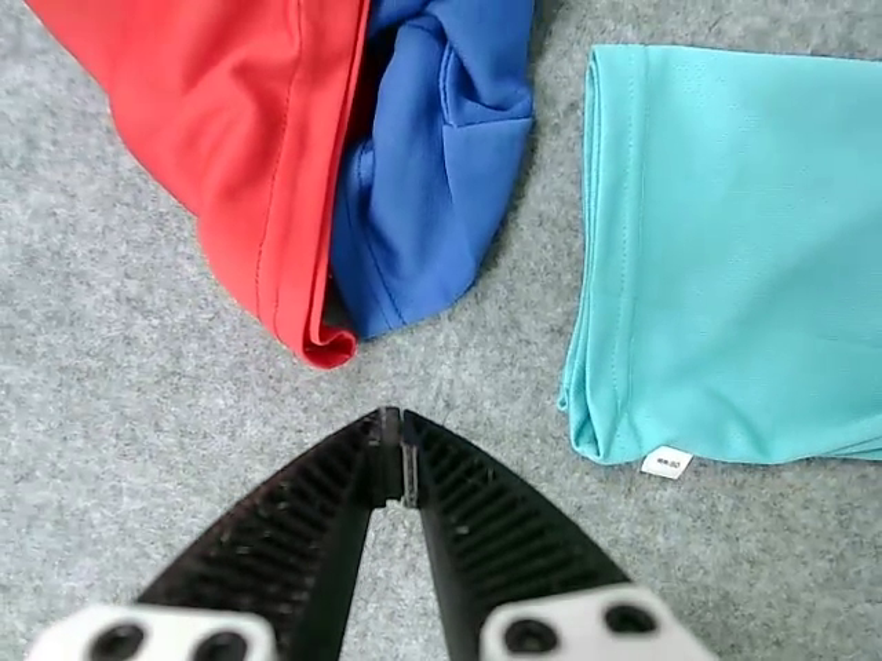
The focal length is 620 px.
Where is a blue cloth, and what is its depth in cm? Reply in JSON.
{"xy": [726, 344], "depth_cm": 22.7}
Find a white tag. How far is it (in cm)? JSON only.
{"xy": [666, 462], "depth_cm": 24.3}
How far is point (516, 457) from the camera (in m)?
0.25
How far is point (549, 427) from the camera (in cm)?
24.8
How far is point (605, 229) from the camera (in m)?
0.21
